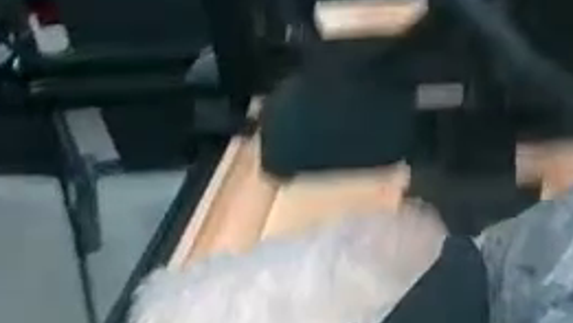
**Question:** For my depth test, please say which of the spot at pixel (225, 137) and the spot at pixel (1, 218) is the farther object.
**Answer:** The spot at pixel (1, 218) is the farther one.

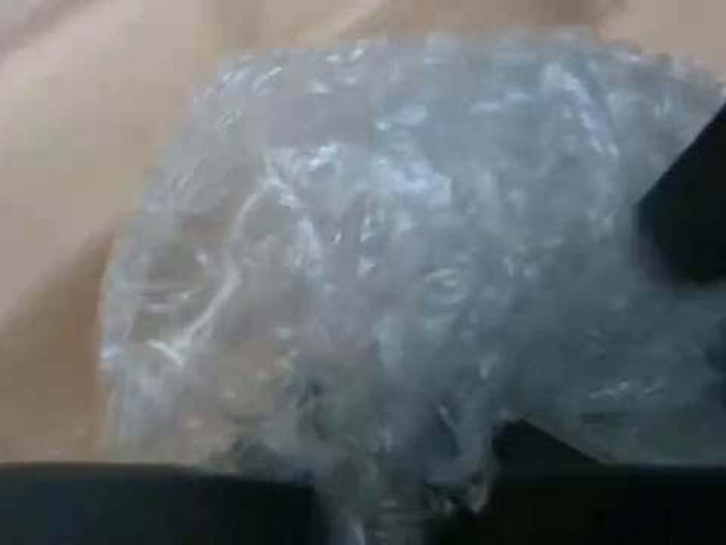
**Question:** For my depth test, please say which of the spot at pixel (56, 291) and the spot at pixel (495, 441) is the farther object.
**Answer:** The spot at pixel (56, 291) is the farther one.

